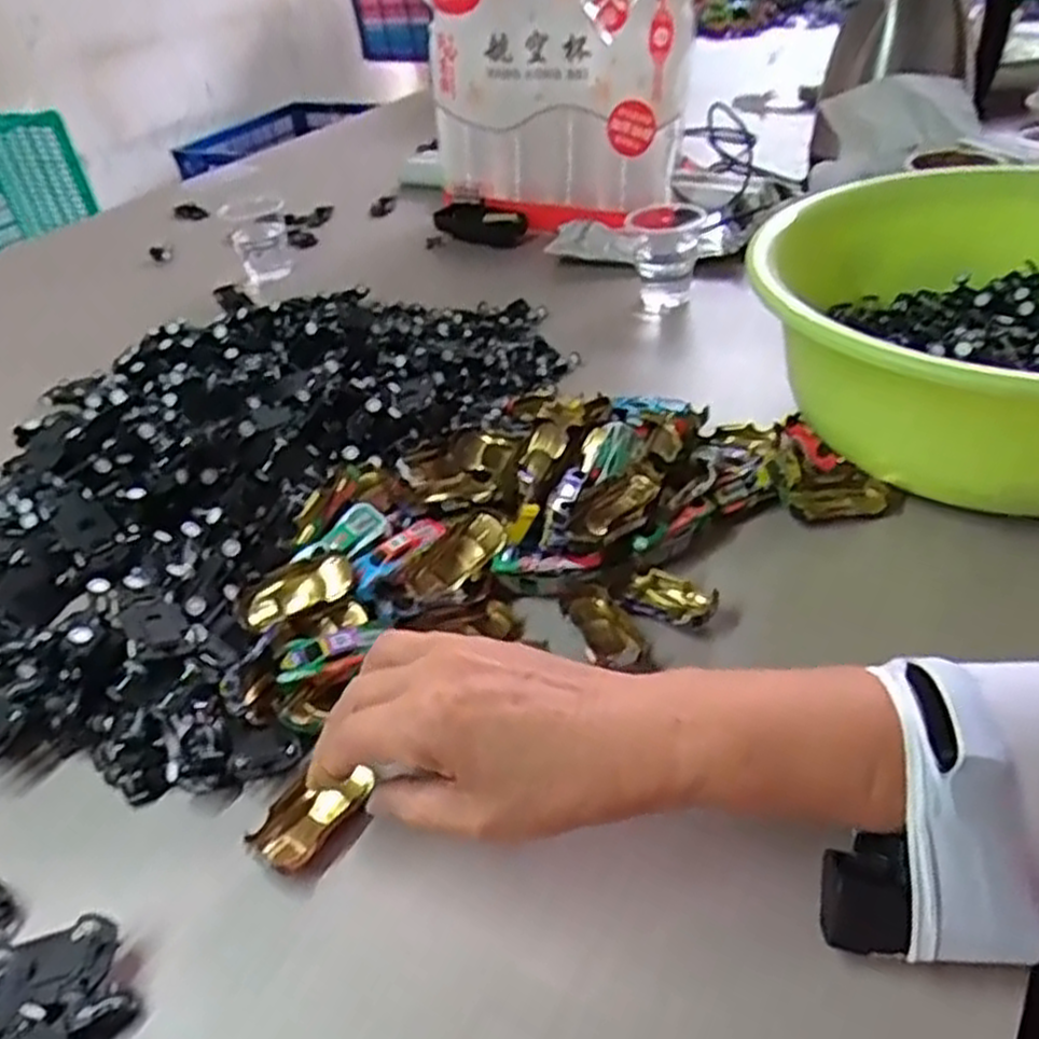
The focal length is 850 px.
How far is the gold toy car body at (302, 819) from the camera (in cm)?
38.0
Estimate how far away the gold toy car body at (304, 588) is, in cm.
47.6
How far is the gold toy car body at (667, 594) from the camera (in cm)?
46.4
